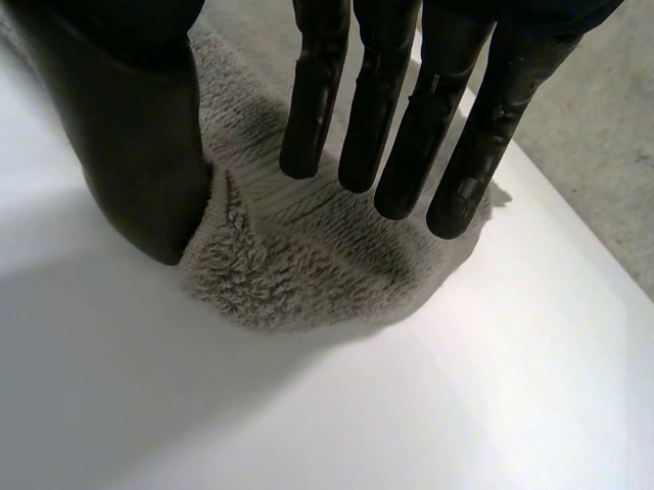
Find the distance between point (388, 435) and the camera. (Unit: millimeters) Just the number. 165
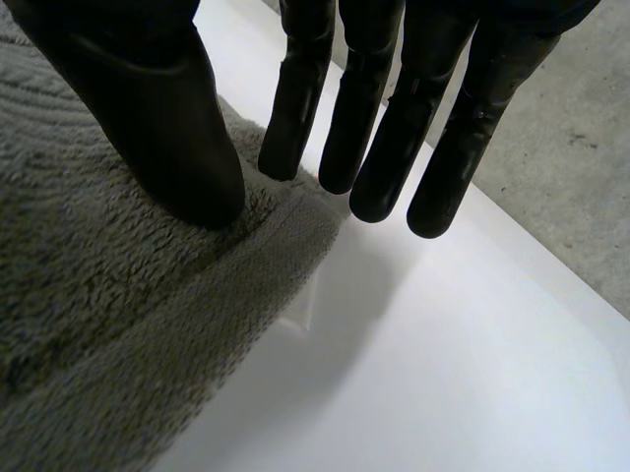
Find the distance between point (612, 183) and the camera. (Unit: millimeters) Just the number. 408
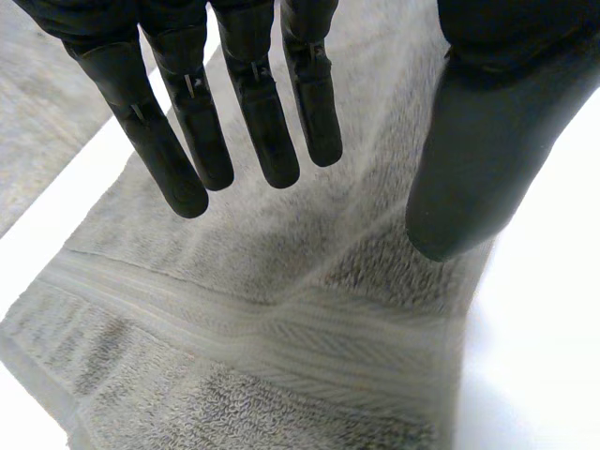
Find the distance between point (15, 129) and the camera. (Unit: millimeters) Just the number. 563
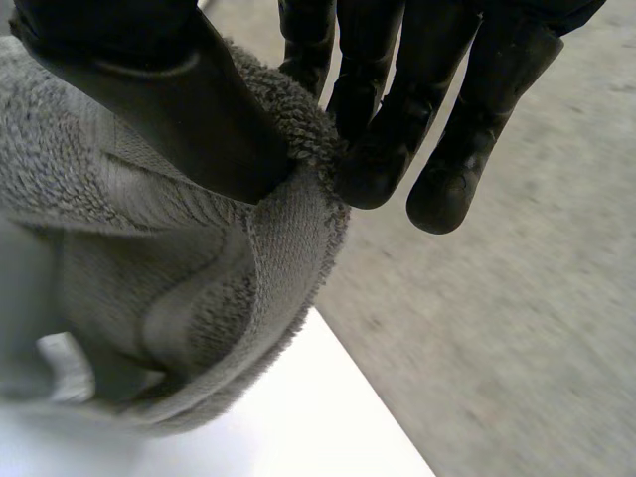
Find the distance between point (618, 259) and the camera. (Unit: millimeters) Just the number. 523
